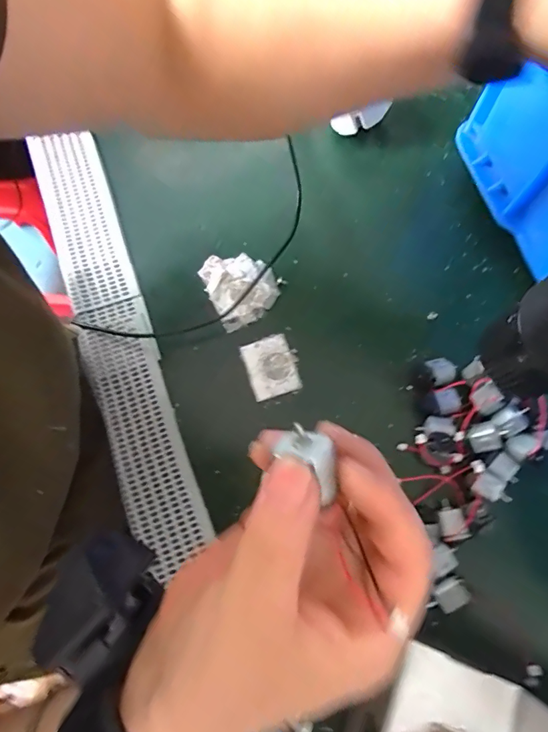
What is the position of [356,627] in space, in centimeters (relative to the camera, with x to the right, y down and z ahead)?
(2.6, 8.1, 13.7)

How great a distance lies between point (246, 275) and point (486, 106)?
8.86 inches

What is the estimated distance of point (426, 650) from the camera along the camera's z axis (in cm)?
21.9

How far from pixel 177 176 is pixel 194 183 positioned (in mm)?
22

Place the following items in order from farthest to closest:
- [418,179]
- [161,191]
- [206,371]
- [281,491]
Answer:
[161,191]
[206,371]
[418,179]
[281,491]

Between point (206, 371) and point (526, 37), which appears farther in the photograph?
point (206, 371)

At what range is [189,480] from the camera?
32.1 centimetres

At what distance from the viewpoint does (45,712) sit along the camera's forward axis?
18.6 centimetres

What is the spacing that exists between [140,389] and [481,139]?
13.35 inches

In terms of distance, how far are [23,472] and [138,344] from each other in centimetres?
14.4

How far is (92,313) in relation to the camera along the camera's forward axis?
35.6 centimetres

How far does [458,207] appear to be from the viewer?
38.4 cm

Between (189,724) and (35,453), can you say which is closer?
(189,724)

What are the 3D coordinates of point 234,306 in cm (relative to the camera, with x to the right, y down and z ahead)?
(-3.2, -4.8, 35.9)

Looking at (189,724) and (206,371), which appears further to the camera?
(206,371)

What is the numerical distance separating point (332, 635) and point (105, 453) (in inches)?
11.09

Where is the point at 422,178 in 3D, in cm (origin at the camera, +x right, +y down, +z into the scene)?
(13.3, -16.6, 39.5)

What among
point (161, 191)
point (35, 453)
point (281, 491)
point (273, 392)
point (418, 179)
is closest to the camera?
point (281, 491)

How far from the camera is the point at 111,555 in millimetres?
184

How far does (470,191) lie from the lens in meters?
0.383

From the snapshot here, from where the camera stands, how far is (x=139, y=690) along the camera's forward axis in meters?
0.156

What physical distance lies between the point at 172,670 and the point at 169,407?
211 millimetres

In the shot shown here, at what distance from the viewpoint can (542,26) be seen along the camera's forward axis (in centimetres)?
17.7
